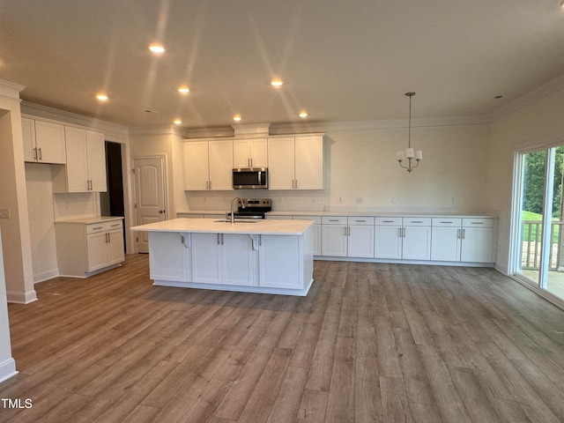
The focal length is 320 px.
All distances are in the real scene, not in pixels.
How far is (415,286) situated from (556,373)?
2030 millimetres

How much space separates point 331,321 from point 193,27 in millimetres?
2923

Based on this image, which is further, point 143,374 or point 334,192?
point 334,192

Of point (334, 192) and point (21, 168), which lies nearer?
point (21, 168)

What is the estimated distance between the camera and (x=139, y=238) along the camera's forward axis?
6.66 meters

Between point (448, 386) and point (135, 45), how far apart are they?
3599 millimetres

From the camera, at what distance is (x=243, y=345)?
2.81m

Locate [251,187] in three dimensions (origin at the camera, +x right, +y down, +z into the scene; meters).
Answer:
(-0.60, -0.48, 6.29)

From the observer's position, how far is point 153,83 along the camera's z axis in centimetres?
371

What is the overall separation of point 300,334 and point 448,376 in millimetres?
1246

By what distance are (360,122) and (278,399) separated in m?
5.15

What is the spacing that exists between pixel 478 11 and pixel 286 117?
3.74 meters

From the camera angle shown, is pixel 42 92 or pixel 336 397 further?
pixel 42 92

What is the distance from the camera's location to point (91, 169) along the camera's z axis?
5238 mm

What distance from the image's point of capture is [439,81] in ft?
12.1

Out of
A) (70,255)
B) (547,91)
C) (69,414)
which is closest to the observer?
(69,414)

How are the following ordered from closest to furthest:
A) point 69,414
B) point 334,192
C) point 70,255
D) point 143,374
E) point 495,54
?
point 69,414 < point 143,374 < point 495,54 < point 70,255 < point 334,192

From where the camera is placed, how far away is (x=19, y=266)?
388cm

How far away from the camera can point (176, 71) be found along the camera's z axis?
10.9 ft

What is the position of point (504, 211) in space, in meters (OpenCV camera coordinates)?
(3.45, -0.01, 4.91)

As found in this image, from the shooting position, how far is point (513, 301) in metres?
3.78

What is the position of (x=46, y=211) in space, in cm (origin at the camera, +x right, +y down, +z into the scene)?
(-358, 1, 481)

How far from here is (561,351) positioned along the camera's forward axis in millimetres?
2664
